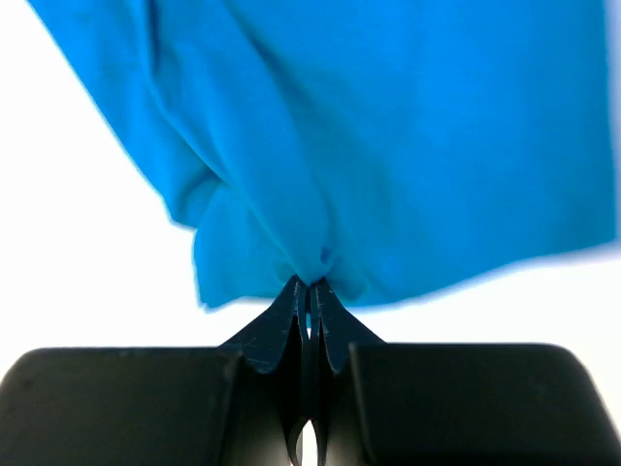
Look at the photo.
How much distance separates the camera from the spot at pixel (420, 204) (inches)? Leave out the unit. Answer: 8.7
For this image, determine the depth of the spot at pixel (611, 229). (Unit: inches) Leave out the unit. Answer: 9.0
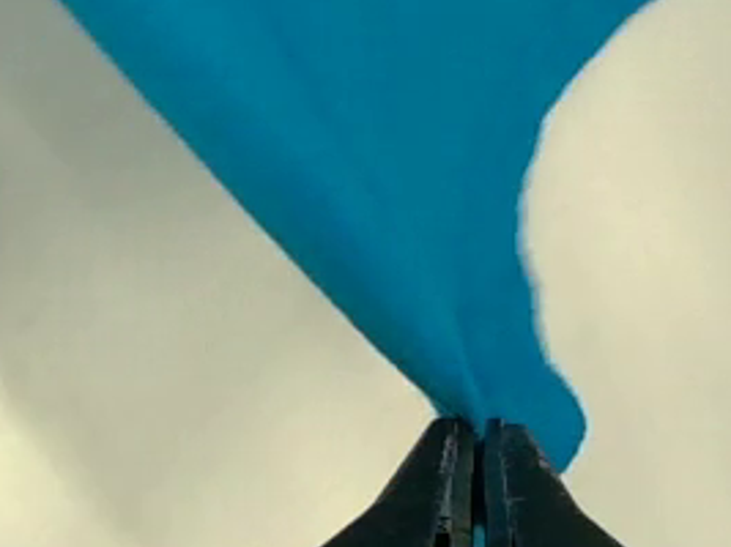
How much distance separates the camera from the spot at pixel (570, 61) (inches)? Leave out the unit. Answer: 13.0
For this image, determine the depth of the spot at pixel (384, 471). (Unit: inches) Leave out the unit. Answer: 12.7
